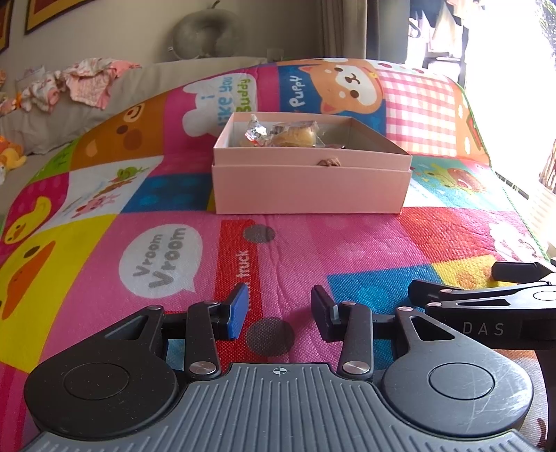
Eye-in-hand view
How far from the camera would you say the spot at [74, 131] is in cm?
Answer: 85.9 cm from the camera.
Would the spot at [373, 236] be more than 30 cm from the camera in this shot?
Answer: No.
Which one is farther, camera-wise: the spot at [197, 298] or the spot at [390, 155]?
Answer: It would be the spot at [390, 155].
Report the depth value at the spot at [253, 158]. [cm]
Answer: 22.4 cm.
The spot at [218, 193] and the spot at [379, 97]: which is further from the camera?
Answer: Farther: the spot at [379, 97]
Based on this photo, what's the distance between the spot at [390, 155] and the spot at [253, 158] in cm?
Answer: 13.1 cm
